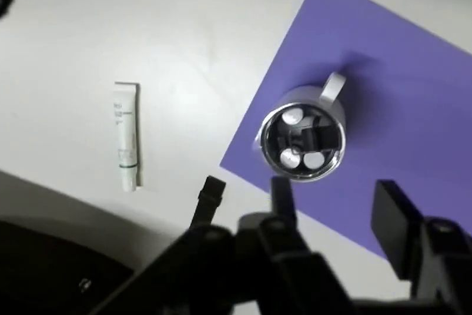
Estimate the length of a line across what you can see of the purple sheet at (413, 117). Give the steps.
True size ≈ 25.9 cm
Edge pixels: (349, 238), (452, 45)
Apparent size = √((452 - 349)² + (238 - 45)²) = 219 px
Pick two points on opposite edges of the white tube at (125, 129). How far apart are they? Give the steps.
True size ≈ 14.3 cm
Edge pixels: (125, 83), (125, 191)
Apparent size = 191 - 83 = 108 px
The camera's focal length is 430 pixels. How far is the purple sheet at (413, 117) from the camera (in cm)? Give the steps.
Depth = focal length × true size / apparent size = 430 × 25.9 / 219 = 50.9 cm
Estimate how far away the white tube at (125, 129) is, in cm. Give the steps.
Depth = focal length × true size / apparent size = 430 × 14.3 / 108 = 56.9 cm
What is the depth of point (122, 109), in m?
0.549
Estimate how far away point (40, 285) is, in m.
0.522
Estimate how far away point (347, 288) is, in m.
0.583
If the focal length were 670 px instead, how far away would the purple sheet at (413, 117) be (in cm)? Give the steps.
Depth = focal length × true size / apparent size = 670 × 25.9 / 219 = 79.2 cm
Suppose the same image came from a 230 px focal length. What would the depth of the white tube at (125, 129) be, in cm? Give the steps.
Depth = focal length × true size / apparent size = 230 × 14.3 / 108 = 30.5 cm
